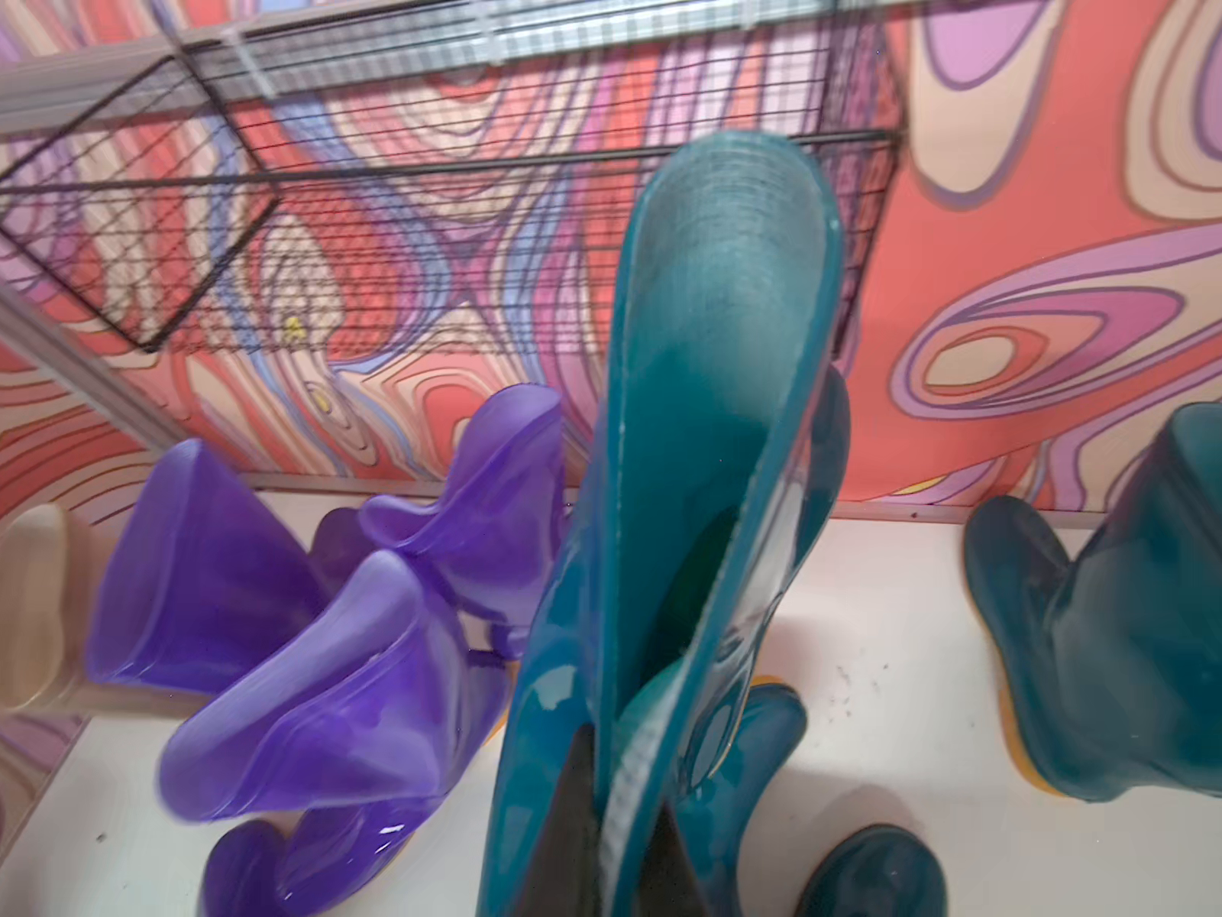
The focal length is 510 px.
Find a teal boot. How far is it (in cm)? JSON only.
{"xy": [1187, 647], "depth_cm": 26.4}
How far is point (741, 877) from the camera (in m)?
0.41
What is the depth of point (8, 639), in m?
0.33
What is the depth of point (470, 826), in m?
0.46
